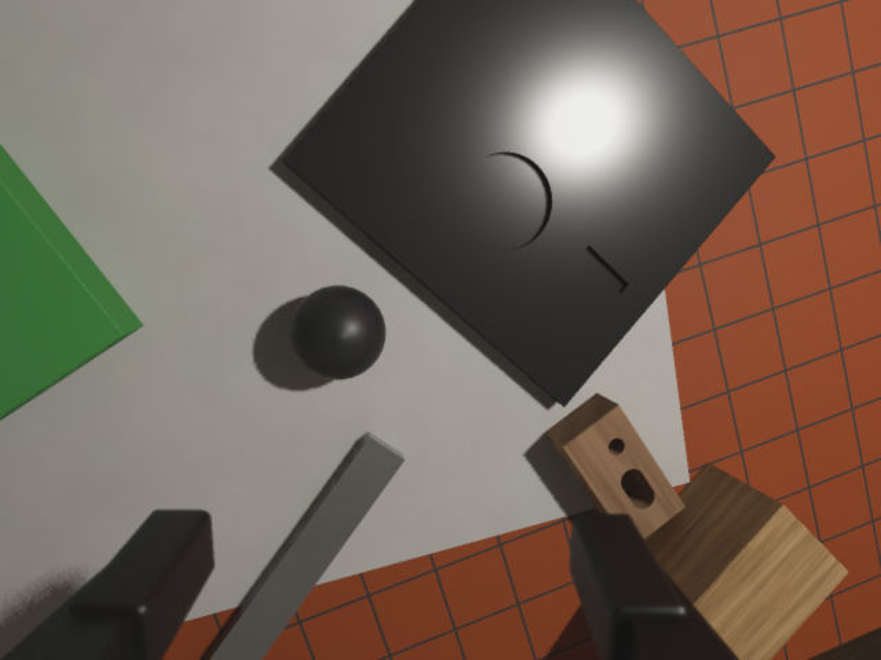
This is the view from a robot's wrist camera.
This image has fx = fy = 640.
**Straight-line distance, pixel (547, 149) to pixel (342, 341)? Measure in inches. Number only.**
5

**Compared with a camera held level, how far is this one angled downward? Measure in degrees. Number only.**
77

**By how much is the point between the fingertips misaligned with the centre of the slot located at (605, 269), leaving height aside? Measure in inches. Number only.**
5

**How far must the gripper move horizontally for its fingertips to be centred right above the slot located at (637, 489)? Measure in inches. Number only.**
6

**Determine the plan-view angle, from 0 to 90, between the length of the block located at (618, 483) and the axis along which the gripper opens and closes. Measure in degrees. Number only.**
54

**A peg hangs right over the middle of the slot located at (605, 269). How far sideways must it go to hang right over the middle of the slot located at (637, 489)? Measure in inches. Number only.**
4

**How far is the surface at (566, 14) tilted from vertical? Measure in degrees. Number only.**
90

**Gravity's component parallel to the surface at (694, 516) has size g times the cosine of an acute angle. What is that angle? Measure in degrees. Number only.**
0

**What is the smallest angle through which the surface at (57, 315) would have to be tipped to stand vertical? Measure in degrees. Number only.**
90

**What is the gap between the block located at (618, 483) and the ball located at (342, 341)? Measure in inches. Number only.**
4

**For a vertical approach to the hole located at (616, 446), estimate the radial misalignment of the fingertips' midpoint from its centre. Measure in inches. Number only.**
5

